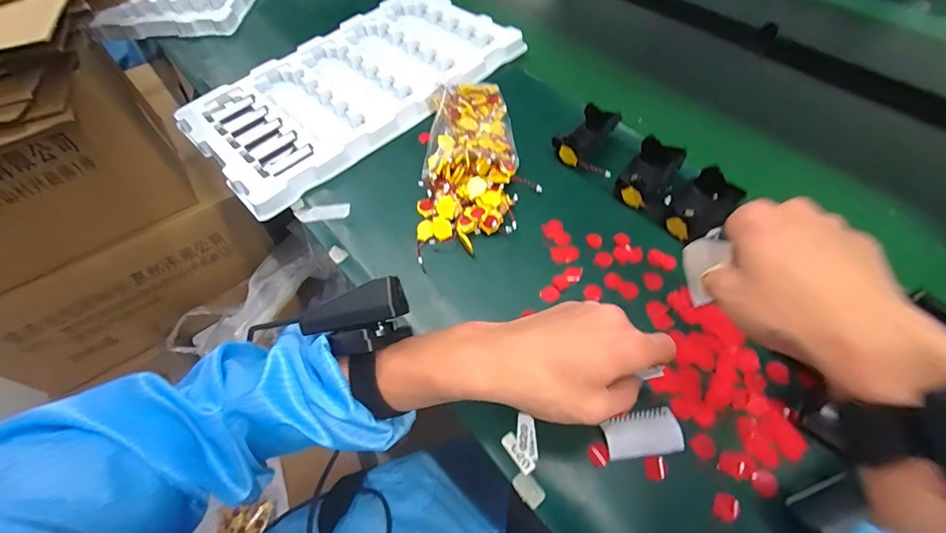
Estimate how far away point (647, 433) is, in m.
0.32
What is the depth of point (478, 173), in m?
0.46
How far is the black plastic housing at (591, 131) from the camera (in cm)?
47.3
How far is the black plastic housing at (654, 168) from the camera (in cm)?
44.1
